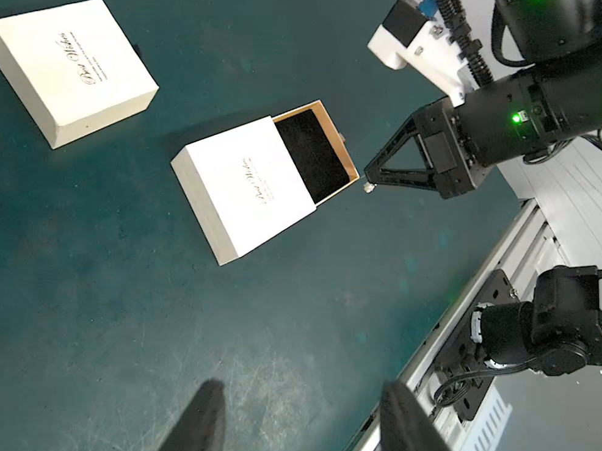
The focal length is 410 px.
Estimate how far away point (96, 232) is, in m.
0.288
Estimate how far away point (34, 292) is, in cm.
25.6
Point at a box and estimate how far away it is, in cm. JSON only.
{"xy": [65, 57], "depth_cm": 28.1}
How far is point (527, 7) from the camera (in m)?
0.230
